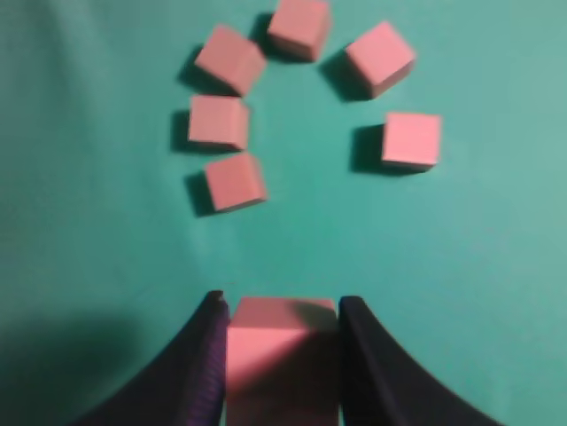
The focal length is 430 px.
sensor-to-table at <462, 266> distance: 27.1 centimetres
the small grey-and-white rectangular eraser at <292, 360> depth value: no small grey-and-white rectangular eraser visible
